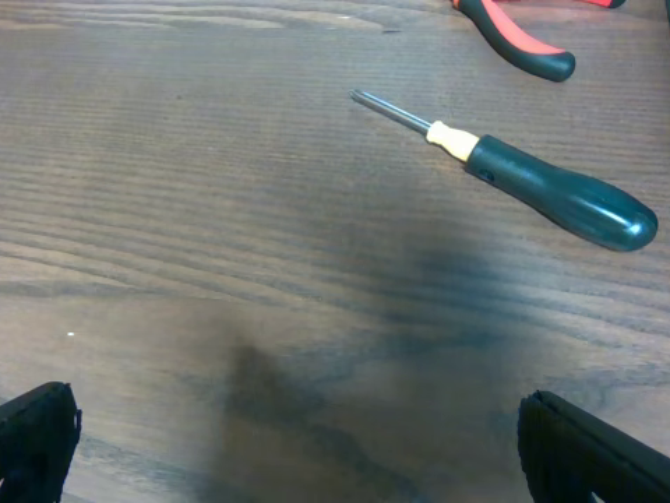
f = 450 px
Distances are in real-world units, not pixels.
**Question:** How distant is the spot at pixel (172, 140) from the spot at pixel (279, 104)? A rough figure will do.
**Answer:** 0.06 metres

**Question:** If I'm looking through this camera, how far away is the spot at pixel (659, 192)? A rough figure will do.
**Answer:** 0.21 metres

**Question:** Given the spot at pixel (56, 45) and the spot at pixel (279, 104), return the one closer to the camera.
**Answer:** the spot at pixel (279, 104)

